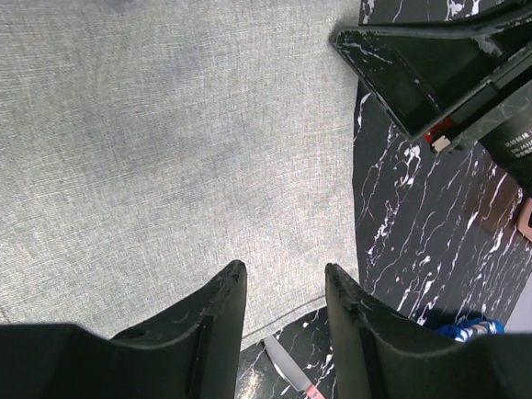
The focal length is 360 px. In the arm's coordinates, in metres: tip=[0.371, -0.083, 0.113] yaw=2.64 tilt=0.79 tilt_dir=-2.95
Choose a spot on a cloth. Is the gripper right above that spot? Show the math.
Cloth: pixel (175, 132)
Where the gripper would land: (188, 204)
Offset right in the picture ≈ -0.003 m
Offset up in the picture ≈ 0.044 m
Picture right, in the arm's axes = (cos(yaw), sin(yaw)) = (cos(2.64), sin(2.64)) = (-0.877, 0.481)
Picture up, in the arm's axes = (-sin(yaw), cos(yaw)) = (-0.481, -0.877)
Move = offset right × picture right + offset up × picture up = -0.003 × (-0.877, 0.481) + 0.044 × (-0.481, -0.877) = (-0.019, -0.040) m
Goal = tip + move = (0.371, -0.083) + (-0.019, -0.040) = (0.352, -0.123) m
Distance to move = √((-0.019)² + (-0.040)²) = 0.044 m
Lined up (within 0.02 m)? 0.044 ≥ 0.02, so no
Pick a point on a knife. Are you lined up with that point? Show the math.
Knife: pixel (286, 367)
Where the gripper would land: (188, 204)
Offset right in the picture ≈ 0.079 m
Offset up in the picture ≈ -0.180 m
Picture right, in the arm's axes = (cos(yaw), sin(yaw)) = (cos(2.64), sin(2.64)) = (-0.877, 0.481)
Picture up, in the arm's axes = (-sin(yaw), cos(yaw)) = (-0.481, -0.877)
Move = offset right × picture right + offset up × picture up = 0.079 × (-0.877, 0.481) + (-0.180) × (-0.481, -0.877) = (0.017, 0.196) m
Goal = tip + move = (0.371, -0.083) + (0.017, 0.196) = (0.388, 0.113) m
Distance to move = √(0.017² + 0.196²) = 0.197 m
Lined up (within 0.02 m)? 0.197 ≥ 0.02, so no
